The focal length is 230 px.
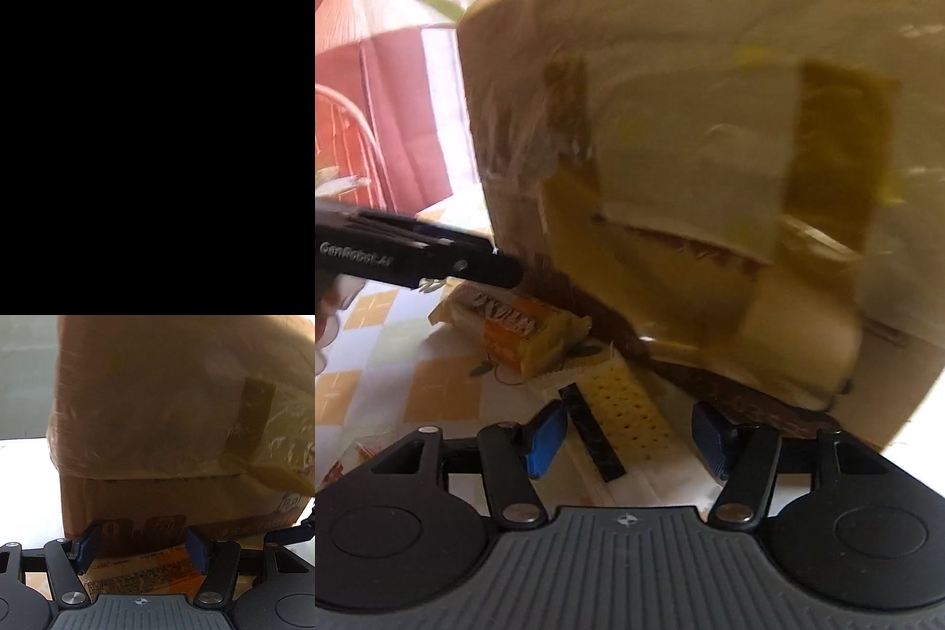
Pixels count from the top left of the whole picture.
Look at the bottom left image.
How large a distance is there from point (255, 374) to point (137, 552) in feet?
0.545

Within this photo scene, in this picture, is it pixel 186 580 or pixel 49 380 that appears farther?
pixel 49 380

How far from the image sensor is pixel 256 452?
16.5 centimetres

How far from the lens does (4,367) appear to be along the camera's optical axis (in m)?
0.956

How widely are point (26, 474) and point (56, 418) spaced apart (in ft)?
0.633

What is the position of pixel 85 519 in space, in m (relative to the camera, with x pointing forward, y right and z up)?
(0.158, -0.051, -0.034)

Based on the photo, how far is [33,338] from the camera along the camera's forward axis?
0.961 m

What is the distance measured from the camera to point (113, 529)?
17.1 cm

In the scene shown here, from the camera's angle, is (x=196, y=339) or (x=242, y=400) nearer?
(x=196, y=339)

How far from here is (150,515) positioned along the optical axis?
172mm

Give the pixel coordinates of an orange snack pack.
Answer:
(143, 569)

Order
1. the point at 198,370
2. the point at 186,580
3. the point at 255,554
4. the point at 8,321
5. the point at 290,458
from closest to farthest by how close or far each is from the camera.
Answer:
1. the point at 255,554
2. the point at 198,370
3. the point at 186,580
4. the point at 290,458
5. the point at 8,321

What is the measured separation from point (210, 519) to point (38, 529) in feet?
0.536

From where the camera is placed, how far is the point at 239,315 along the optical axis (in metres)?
0.102

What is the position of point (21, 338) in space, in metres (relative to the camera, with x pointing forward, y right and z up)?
(0.924, -0.704, 0.713)

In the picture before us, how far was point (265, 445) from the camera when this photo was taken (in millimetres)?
163

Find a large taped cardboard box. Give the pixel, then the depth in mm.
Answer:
(178, 426), 134 mm

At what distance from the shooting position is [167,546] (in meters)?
0.203

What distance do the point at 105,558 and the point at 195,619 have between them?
0.464 feet
